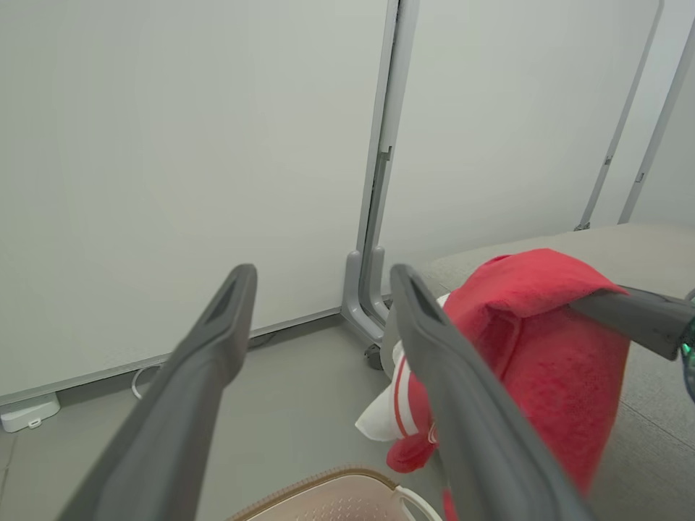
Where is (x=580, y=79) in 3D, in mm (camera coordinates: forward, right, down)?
(1078, 725, -564)

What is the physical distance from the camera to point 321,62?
664 millimetres

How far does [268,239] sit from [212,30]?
397mm

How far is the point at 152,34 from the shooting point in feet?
1.656

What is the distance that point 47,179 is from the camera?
0.508 m

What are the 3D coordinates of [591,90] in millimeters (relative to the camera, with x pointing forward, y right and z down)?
(1130, 792, -552)

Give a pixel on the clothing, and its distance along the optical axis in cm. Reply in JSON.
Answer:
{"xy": [538, 340], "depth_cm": 20.5}

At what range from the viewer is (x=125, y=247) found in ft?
2.002

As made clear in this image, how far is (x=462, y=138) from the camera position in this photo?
94.0cm

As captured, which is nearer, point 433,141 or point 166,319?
point 166,319

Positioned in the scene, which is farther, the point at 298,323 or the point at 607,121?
the point at 607,121

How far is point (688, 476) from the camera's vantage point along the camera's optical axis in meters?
0.328

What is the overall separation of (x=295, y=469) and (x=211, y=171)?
563 millimetres

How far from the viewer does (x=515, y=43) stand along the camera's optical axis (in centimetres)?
88.2

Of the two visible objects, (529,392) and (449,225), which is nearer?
(529,392)

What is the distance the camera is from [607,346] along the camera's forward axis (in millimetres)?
193

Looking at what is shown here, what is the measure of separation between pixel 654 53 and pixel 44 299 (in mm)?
1812

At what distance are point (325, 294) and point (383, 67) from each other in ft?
1.807
